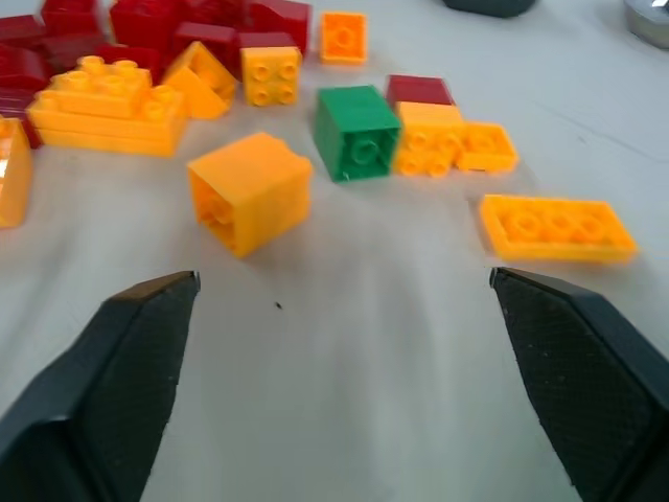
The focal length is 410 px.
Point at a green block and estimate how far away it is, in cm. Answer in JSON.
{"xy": [356, 126], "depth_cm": 19.1}
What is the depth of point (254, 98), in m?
0.234
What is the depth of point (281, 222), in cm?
17.5
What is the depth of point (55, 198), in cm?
18.3
